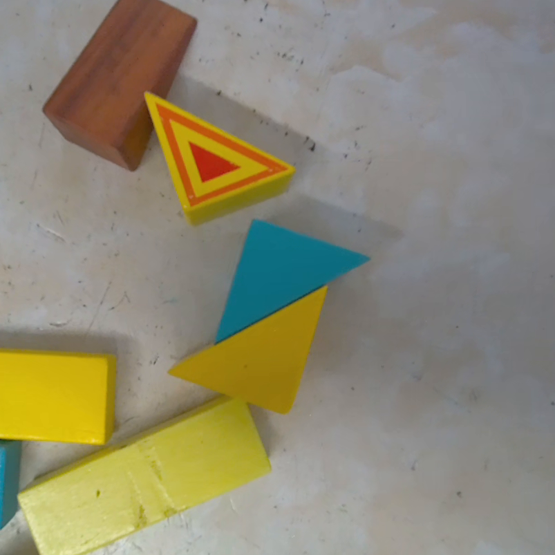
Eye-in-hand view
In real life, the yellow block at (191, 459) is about 8.7 centimeters long.
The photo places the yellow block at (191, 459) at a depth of 16.5 centimeters.
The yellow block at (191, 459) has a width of 2.8 centimeters.
